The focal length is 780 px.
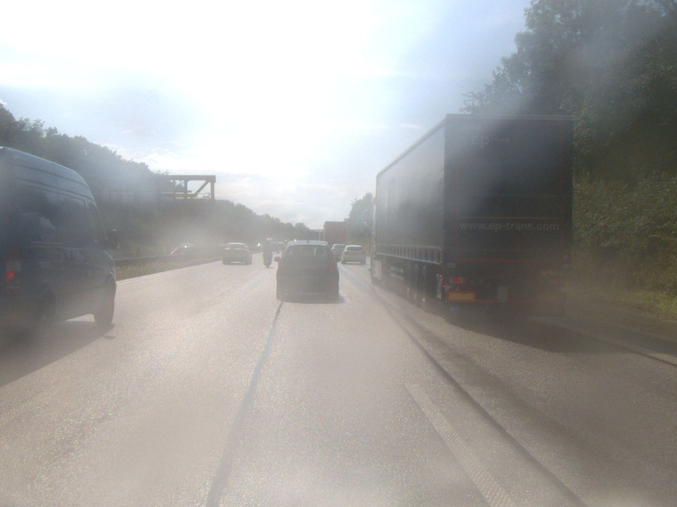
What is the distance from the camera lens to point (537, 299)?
15.4 m

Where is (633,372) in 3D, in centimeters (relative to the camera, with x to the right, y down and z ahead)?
(361, 139, 973)

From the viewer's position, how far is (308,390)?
26.9 feet

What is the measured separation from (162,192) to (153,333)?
6811 cm

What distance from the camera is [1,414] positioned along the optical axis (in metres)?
6.85

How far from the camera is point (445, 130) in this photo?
15488 millimetres

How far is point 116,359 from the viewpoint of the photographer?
32.9 feet

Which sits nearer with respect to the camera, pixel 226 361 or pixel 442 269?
pixel 226 361

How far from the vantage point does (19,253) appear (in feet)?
31.2

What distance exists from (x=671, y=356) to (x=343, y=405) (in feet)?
19.2

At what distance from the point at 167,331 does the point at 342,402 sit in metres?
6.48

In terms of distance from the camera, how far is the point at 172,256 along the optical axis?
4634 centimetres

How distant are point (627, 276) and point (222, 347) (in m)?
20.2

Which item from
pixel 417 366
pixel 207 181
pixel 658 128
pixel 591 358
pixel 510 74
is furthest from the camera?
pixel 207 181

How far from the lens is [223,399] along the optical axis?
758 centimetres

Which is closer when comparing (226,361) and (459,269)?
(226,361)

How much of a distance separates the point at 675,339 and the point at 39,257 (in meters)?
10.1

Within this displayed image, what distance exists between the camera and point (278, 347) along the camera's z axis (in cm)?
1139

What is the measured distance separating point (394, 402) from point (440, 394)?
637 millimetres

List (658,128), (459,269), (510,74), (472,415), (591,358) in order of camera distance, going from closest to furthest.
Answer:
1. (472,415)
2. (591,358)
3. (459,269)
4. (658,128)
5. (510,74)

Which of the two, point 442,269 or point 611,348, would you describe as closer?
point 611,348

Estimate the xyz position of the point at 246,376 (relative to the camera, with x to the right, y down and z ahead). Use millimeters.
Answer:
(-1058, 1345, 9022)

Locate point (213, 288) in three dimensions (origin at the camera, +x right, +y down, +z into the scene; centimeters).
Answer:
(-412, 111, 2568)
